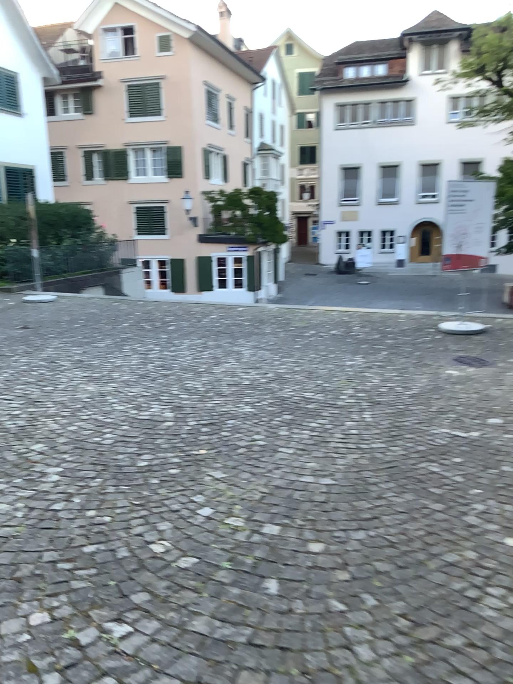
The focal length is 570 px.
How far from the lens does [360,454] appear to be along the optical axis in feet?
11.8

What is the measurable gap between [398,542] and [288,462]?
3.43 ft

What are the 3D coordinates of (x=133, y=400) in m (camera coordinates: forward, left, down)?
(4.75, 1.02, 0.56)

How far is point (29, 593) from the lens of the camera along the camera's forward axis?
2088 mm

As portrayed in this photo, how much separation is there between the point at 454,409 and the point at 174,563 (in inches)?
122

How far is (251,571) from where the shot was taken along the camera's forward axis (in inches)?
88.6

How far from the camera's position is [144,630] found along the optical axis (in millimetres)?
1887

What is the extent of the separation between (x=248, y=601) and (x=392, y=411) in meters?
2.77

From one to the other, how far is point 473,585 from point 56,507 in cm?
191

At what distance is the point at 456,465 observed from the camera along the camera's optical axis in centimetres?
344

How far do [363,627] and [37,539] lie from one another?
56.5 inches

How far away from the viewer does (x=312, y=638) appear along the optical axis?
1.86m

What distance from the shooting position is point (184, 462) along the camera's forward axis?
340 cm

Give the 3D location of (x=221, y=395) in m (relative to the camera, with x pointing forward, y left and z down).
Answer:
(4.94, 0.29, 0.53)

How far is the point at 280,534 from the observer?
2551 millimetres

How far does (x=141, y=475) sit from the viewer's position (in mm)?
3188

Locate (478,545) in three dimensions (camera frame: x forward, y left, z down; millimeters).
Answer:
(2480, -976, 922)
